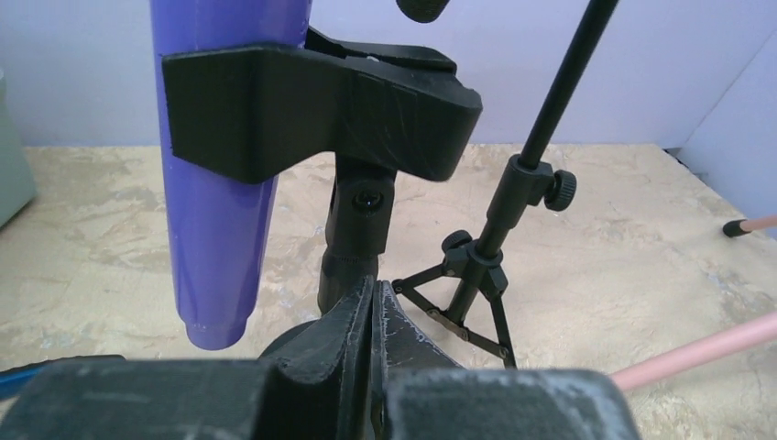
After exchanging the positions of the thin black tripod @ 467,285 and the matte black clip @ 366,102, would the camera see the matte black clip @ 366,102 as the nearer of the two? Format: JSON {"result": "no"}
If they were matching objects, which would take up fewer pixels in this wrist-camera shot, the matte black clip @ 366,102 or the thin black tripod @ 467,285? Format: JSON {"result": "the thin black tripod"}
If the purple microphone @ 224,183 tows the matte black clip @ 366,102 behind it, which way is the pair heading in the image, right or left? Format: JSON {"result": "left"}
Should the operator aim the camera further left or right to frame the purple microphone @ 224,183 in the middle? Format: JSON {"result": "left"}
